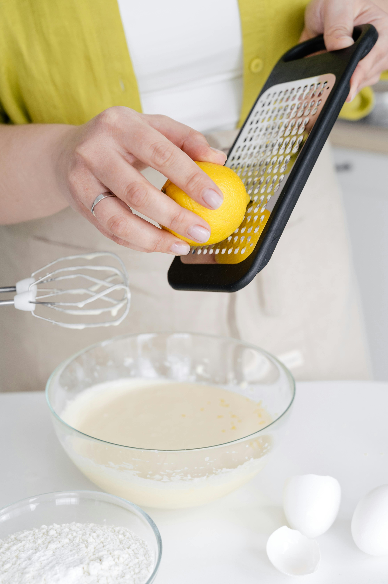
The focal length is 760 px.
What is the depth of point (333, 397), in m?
0.706
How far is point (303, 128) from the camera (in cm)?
53.1
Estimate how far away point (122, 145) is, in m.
0.512
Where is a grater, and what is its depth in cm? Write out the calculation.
Location: (275, 160)
Edge pixels: (208, 291), (364, 24)
Size in pixels = sqrt((364 - 208)^2 + (291 - 24)^2) = 309 px
Physical size ≈ 22.0 cm
Depth = focal length * physical size / size in pixels = 760 * 22.0 / 309 = 54.1 cm
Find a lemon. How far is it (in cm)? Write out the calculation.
Location: (223, 212)
Edge pixels: (163, 228), (244, 188)
Size in pixels = sqrt((244 - 163)^2 + (228 - 188)^2) = 90 px
Physical size ≈ 6.2 cm
Depth = focal length * physical size / size in pixels = 760 * 6.2 / 90 = 52.4 cm
